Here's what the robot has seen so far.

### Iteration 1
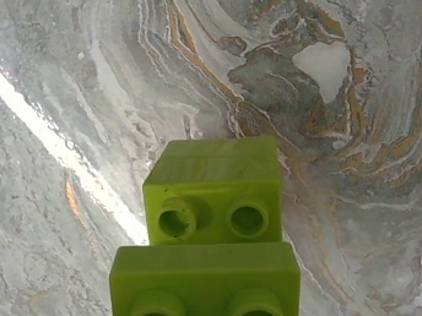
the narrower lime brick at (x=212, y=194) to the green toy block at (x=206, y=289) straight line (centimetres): 3
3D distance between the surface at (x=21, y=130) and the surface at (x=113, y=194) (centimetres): 4
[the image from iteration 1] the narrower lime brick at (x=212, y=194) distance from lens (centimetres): 10
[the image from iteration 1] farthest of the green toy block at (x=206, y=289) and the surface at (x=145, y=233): surface at (x=145, y=233)

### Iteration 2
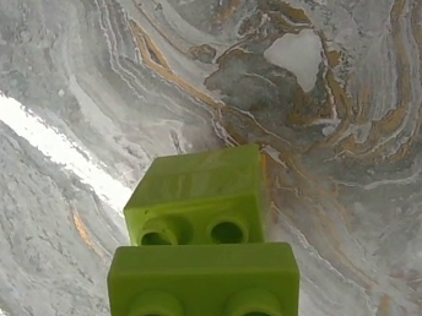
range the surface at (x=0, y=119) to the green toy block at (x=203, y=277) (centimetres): 14
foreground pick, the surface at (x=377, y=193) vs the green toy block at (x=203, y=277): green toy block at (x=203, y=277)
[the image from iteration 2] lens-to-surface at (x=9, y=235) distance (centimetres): 21
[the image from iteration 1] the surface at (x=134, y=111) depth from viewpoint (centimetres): 18
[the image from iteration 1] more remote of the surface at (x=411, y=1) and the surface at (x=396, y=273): surface at (x=396, y=273)
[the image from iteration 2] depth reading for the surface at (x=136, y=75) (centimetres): 18
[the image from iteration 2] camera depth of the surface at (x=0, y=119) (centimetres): 19
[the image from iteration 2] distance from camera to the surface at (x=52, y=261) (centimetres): 21
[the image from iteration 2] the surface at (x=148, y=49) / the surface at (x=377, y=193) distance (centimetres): 10
